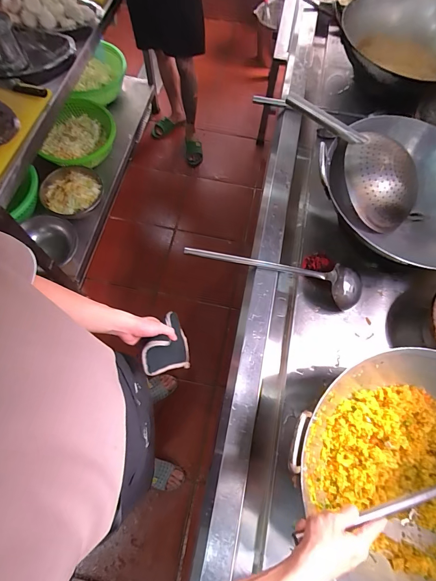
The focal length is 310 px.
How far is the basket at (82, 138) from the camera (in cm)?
162.5
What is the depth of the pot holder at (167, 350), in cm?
76.0
